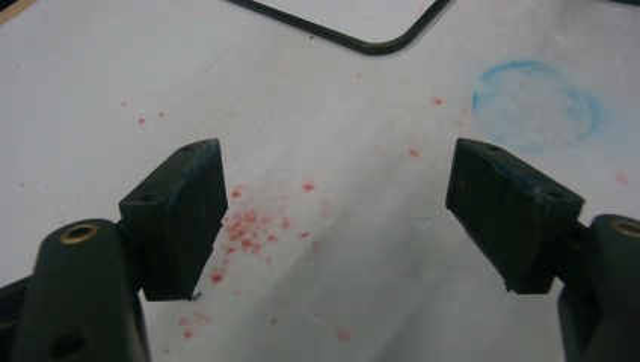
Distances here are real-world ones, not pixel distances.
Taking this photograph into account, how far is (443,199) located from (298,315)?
67 millimetres

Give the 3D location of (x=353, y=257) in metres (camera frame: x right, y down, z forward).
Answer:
(0.012, 0.028, 0.119)

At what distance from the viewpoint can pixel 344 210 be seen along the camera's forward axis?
12.9 cm

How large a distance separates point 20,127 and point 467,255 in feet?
0.863

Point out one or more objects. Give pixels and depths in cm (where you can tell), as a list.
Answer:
- blue ring stain (538, 106)
- whiteboard (363, 17): 17.9 cm

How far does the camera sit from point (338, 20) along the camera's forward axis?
182mm

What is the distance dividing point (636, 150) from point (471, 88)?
62mm

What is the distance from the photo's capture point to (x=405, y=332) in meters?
0.104

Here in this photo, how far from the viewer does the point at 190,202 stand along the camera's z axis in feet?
0.279

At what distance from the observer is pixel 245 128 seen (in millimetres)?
162

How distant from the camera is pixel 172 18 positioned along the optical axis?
0.228 meters

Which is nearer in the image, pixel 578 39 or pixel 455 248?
pixel 455 248

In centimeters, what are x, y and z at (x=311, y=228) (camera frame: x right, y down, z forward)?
(-0.3, 1.8, 12.8)

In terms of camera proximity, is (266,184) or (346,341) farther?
(266,184)

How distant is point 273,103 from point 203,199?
0.283 feet

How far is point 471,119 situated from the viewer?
0.136 meters

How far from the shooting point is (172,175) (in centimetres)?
8.3

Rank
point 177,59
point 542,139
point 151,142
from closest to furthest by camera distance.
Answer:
1. point 542,139
2. point 151,142
3. point 177,59
